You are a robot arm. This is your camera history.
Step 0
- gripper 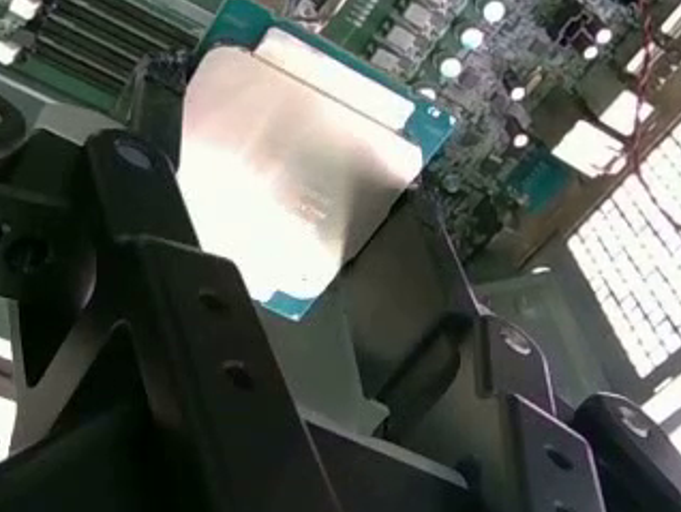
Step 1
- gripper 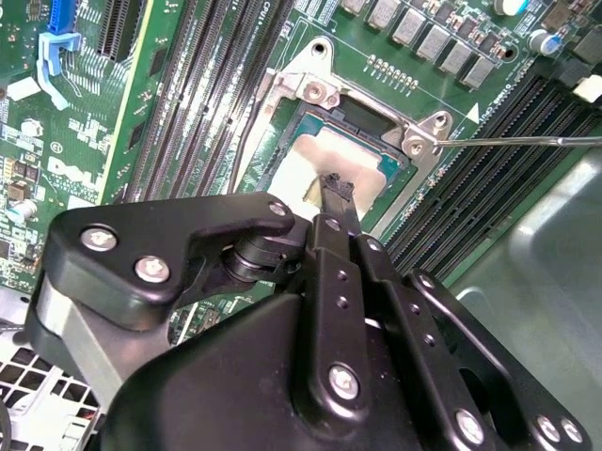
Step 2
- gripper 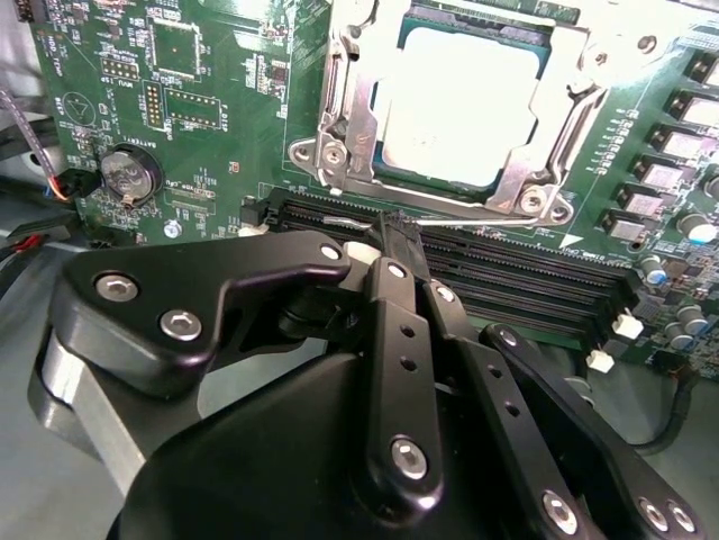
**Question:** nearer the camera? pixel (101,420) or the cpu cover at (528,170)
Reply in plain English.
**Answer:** It looks like pixel (101,420) is nearer.

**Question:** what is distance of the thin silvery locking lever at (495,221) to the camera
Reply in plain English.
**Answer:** Around 16.1 cm.

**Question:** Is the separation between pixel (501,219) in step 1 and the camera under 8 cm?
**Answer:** No.

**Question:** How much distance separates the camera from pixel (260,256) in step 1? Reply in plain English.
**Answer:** About 11.1 cm from the camera.

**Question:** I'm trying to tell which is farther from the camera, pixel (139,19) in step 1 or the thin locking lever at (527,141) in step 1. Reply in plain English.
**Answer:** Farther: pixel (139,19) in step 1

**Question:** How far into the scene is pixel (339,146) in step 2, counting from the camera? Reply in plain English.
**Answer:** Approximately 14.9 cm.

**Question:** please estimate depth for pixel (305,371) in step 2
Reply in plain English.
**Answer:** It's roughly 8.2 cm from the lens.

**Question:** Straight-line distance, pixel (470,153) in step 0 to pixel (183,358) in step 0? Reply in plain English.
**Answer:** 29.8 cm

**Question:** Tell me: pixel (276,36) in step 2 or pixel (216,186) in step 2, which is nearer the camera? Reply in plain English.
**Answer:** Pixel (276,36) in step 2.

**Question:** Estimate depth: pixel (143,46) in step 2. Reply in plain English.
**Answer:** It's 14.5 cm away.

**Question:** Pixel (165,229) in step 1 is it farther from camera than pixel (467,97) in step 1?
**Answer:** No.

